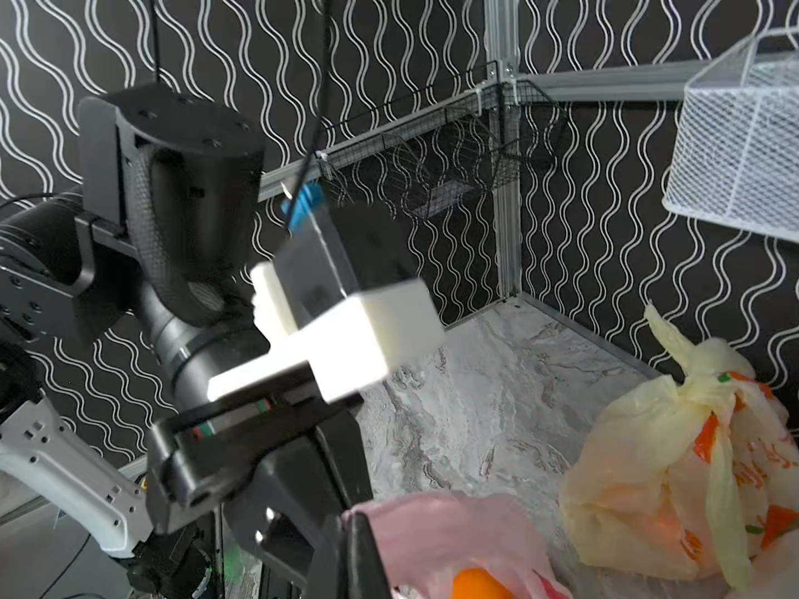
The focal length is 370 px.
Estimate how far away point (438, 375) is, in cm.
71.8
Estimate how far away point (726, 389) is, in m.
0.34
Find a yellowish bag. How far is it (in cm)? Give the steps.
Pixel: (680, 492)
Endpoints: (644, 573), (746, 361)
Apparent size = √((746 - 644)² + (573 - 361)²) = 235 px
Physical size ≈ 22.5 cm
Distance = focal length · physical size / apparent size = 370 · 22.5 / 235 = 35.4 cm
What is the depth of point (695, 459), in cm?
34.3
